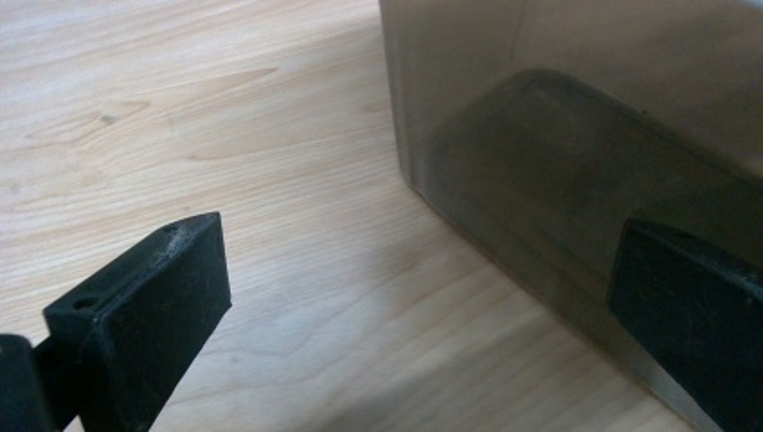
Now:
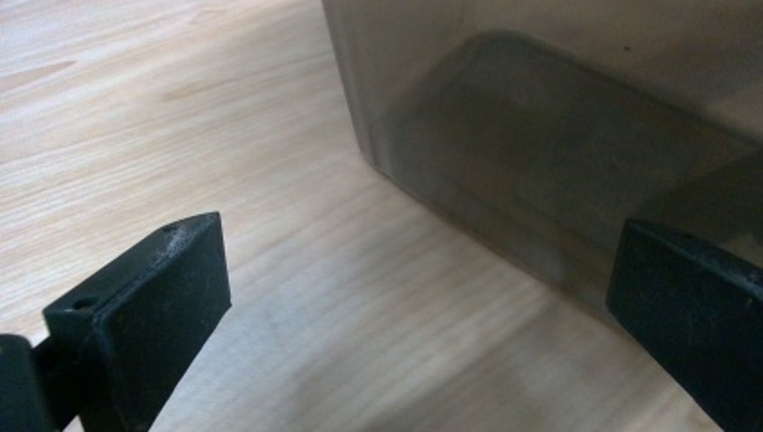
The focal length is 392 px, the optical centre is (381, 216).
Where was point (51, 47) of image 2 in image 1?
[253, 53]
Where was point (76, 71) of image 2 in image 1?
[279, 76]
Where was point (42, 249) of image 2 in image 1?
[277, 239]
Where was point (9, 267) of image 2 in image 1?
[252, 252]
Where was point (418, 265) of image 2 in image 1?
hidden
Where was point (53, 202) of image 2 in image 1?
[279, 196]
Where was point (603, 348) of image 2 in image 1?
out of view
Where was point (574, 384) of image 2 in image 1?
out of view
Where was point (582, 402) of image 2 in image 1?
out of view
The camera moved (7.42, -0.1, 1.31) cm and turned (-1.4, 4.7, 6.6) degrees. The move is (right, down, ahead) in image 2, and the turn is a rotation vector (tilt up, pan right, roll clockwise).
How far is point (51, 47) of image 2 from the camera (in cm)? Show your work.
Same point in image 1: (253, 53)
Lens distortion: small
Corrected for the turn = (253, 53) rotated by (1.4, -4.7, -6.6) degrees = (195, 54)
Disparity in x = 195 - 51 = 144 px
Pixels from centre = 195 - 381 = -186 px
Depth = (focal length * move right - pixels from centre * move ahead) / disparity = (392 * 7.42 - (-186) * 1.31) / 144 = (2908.64 - (-243.66)) / 144 = 3152.3 / 144 = 21.9 cm
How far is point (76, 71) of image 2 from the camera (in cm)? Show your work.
Same point in image 1: (279, 76)
Lens distortion: small
Corrected for the turn = (279, 76) rotated by (1.4, -4.7, -6.6) degrees = (226, 76)
Disparity in x = 226 - 76 = 150 px
Pixels from centre = 226 - 381 = -155 px
Depth = (focal length * move right - pixels from centre * move ahead) / disparity = (392 * 7.42 - (-155) * 1.31) / 150 = (2908.64 - (-203.05)) / 150 = 3111.69 / 150 = 20.7 cm
